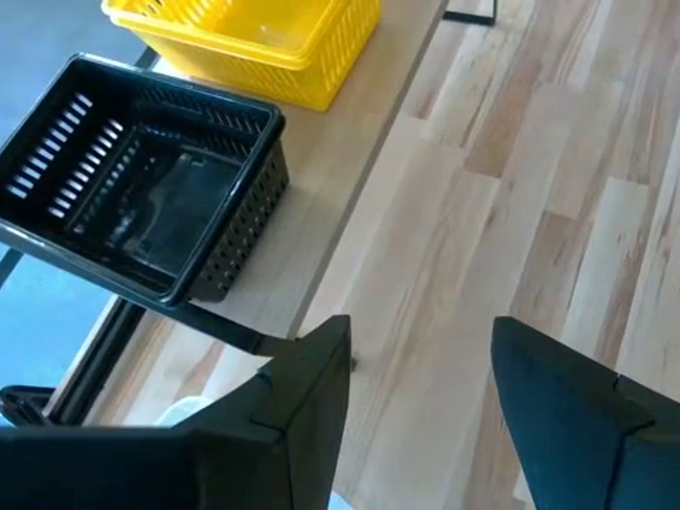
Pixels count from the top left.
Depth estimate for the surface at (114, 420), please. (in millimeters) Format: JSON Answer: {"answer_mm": 435}
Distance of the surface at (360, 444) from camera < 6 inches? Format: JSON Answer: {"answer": false}
